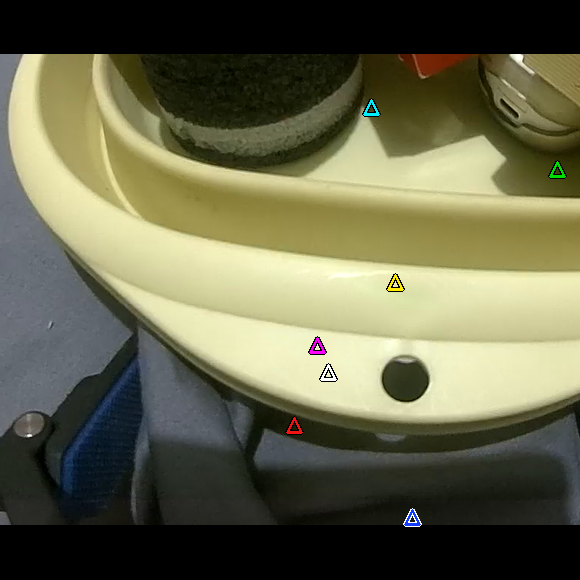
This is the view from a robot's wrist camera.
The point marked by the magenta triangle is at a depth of 6.7 centimeters.
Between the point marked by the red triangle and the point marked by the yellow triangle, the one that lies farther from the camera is the point marked by the red triangle.
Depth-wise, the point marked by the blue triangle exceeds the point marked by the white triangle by 2.6 centimeters.
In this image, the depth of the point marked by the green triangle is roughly 11.1 centimeters.
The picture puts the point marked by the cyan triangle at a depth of 12.9 centimeters.
